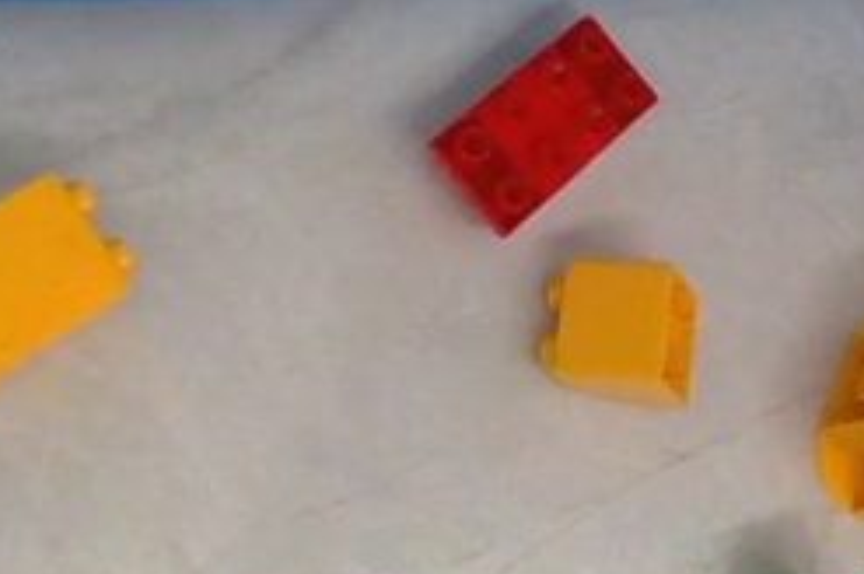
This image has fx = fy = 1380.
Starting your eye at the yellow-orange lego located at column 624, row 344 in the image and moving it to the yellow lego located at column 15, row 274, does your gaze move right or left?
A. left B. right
A
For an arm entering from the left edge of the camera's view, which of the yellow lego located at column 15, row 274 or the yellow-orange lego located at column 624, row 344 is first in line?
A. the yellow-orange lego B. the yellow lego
B
